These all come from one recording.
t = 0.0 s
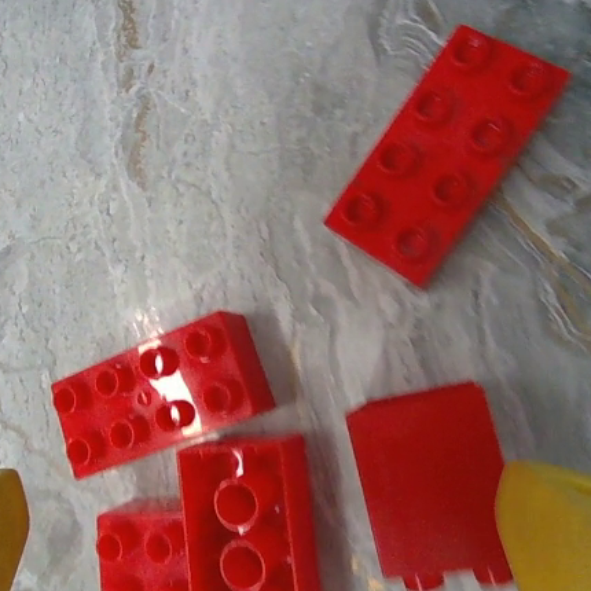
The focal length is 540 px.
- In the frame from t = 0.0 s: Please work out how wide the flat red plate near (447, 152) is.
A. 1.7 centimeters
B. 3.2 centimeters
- B
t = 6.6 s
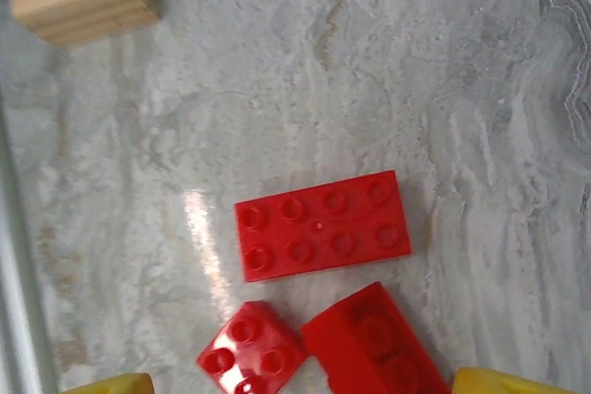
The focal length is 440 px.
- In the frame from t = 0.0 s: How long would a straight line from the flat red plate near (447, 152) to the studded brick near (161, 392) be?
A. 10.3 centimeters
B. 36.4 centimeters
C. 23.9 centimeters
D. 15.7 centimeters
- A
